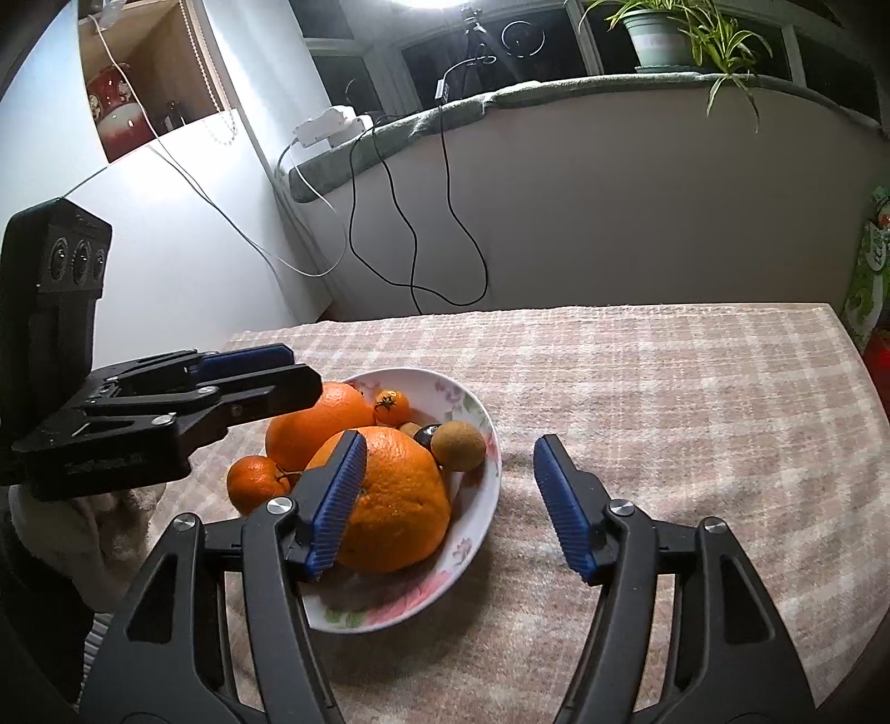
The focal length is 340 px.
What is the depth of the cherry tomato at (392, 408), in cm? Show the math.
Actual size ≈ 2.3 cm
Edge pixels: (373, 408), (410, 408)
Apparent size = 410 - 373 = 37 px
Distance = focal length · actual size / apparent size = 340 · 2.3 / 37 = 21.1 cm
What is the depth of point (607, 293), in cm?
54.2
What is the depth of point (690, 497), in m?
0.134
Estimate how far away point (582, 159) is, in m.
0.408
